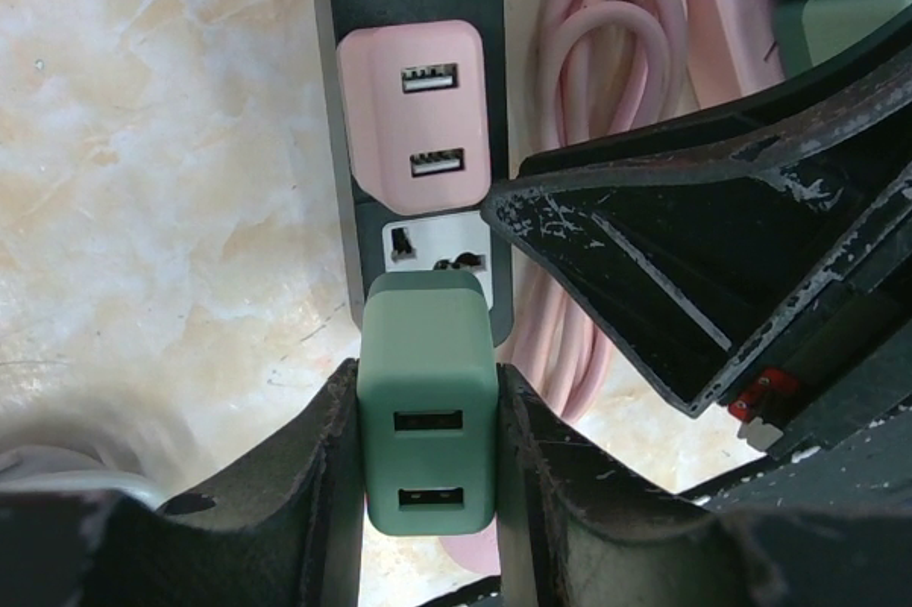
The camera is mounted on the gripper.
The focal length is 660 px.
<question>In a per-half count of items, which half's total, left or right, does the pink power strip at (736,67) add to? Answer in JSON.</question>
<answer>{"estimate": "right"}</answer>
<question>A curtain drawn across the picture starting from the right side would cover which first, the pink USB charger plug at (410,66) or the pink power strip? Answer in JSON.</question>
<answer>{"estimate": "the pink power strip"}</answer>
